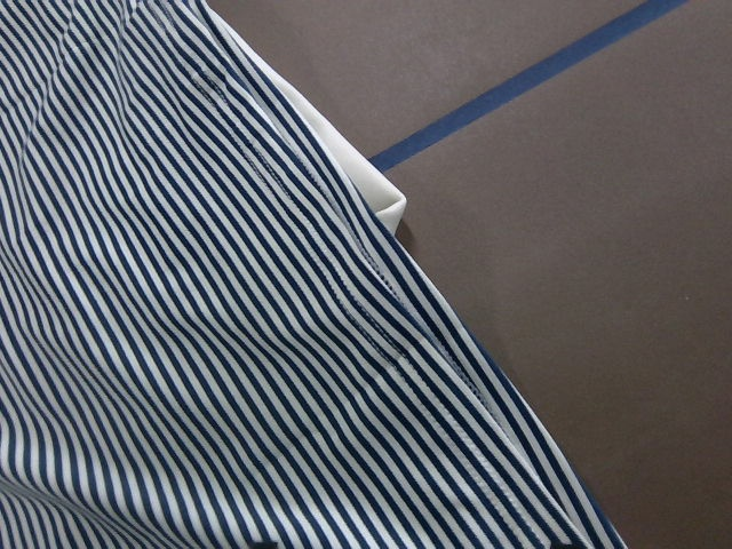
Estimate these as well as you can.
What's the z-distance of the point at (547, 134) from the camera, in millimetres? Digits only. 239
How far do you reckon the point at (419, 432) is from the point at (293, 294), in millimetres? Digits only. 79
the depth at the point at (293, 294), in millimetres? Digits only. 233
How distant is the point at (206, 94) from the point at (547, 134), in millimetres? Digits only. 166
How far from the camera would you say the point at (144, 70) is, in millimetres? Digits only. 280
